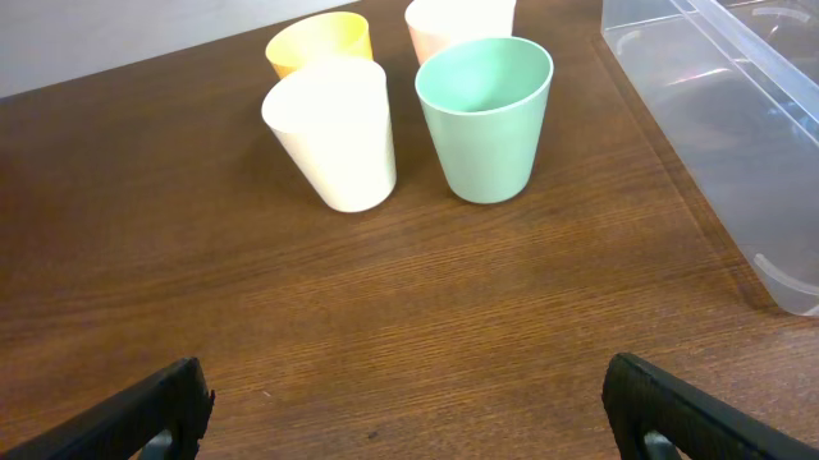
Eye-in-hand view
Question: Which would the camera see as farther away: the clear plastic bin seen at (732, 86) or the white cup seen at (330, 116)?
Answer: the white cup

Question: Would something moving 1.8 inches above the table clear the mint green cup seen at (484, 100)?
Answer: no

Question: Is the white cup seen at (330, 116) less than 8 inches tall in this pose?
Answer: yes

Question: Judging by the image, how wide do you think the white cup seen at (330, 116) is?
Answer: 2.6 inches

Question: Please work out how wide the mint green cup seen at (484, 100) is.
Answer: 2.5 inches

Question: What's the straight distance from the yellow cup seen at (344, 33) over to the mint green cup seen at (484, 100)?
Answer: 5.0 inches

